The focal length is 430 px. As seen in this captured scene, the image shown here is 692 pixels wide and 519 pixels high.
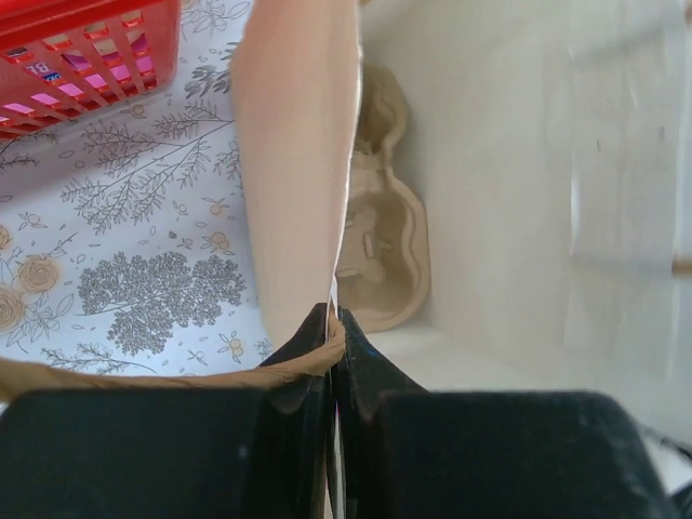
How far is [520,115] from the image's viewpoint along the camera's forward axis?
169 millimetres

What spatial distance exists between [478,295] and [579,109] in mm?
82

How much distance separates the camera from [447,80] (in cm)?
18.2

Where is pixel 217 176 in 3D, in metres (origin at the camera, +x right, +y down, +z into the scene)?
(-0.100, -0.073, 0.355)

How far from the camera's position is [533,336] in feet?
0.564

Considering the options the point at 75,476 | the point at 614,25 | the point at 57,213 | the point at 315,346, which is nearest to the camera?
the point at 75,476

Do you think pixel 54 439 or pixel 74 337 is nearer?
pixel 54 439

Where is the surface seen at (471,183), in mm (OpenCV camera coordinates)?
(59, -35, 185)

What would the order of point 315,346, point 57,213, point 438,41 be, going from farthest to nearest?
point 57,213 → point 438,41 → point 315,346

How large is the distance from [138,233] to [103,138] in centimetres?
7.7

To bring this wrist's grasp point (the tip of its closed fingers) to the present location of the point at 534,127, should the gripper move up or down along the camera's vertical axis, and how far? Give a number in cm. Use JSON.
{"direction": "up", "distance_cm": 7.2}

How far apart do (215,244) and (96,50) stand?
18.7 centimetres

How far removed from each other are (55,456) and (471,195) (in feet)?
0.587

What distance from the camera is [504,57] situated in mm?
166

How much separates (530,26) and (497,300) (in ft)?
0.351

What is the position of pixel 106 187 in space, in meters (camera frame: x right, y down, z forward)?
(-0.184, -0.060, 0.335)

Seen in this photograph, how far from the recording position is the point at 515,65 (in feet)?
0.540

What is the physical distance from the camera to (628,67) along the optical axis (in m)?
0.147

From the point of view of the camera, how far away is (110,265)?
345 millimetres

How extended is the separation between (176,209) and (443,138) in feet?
0.794

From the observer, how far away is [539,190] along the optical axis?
0.552ft

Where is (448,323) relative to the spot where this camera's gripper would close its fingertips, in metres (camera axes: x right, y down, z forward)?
(0.053, 0.010, 0.047)

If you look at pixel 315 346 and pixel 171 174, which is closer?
pixel 315 346

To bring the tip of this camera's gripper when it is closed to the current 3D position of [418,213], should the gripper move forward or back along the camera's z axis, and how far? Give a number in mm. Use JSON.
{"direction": "forward", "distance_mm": 48}

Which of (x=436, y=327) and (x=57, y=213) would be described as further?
(x=57, y=213)

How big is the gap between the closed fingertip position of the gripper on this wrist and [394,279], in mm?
61

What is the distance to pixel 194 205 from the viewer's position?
0.354 m
